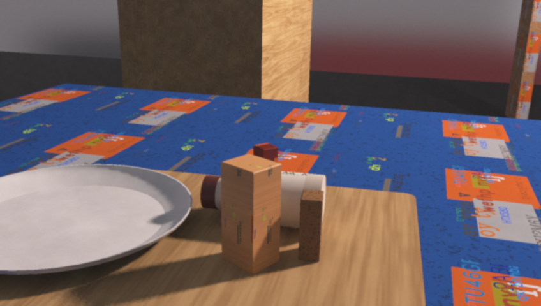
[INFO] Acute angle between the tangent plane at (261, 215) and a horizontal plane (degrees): 90
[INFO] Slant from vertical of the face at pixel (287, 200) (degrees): 21
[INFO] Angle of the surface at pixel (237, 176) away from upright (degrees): 0
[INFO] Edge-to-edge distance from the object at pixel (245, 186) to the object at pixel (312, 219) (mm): 15
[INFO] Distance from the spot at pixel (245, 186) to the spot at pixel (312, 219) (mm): 62
